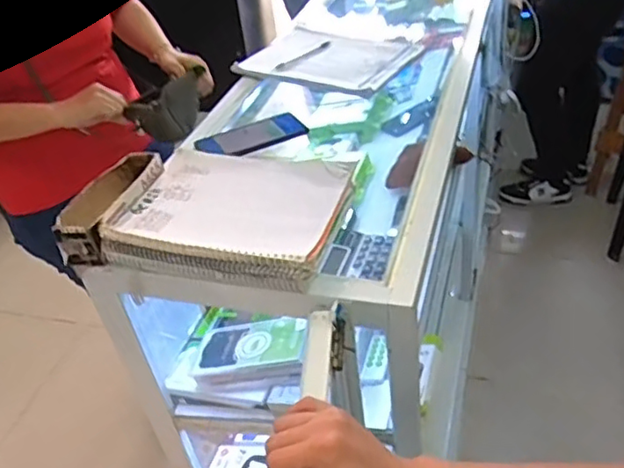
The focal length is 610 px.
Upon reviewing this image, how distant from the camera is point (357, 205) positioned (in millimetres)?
1194

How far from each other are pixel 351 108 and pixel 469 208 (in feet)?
1.263

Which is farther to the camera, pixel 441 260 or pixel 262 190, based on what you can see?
pixel 441 260

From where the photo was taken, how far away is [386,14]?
197.3cm

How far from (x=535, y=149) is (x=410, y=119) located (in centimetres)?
74.5

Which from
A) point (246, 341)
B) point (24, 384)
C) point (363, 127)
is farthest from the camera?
point (24, 384)

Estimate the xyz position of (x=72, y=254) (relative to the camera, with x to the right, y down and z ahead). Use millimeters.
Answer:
(-281, 24, 714)

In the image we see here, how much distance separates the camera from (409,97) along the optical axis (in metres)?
1.608

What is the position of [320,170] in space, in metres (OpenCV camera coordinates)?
(0.011, -0.082, 0.784)

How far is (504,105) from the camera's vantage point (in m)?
2.116

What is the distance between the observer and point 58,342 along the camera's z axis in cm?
223.0

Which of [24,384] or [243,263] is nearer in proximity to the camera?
[243,263]

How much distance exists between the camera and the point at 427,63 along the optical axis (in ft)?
5.745

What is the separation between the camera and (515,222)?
8.219 ft

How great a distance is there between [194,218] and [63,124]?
564 millimetres

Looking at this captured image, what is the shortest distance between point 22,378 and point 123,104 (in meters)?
1.375

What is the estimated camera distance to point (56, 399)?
2063mm

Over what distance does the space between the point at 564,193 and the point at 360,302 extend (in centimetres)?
216.0

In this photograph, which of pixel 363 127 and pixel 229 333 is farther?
pixel 363 127

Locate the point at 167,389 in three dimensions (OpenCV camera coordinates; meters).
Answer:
(-0.210, 0.226, 0.886)

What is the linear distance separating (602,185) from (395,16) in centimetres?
116.4

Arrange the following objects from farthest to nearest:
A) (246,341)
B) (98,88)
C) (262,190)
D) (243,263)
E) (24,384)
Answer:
(24,384)
(98,88)
(246,341)
(262,190)
(243,263)

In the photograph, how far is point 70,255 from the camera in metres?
0.717
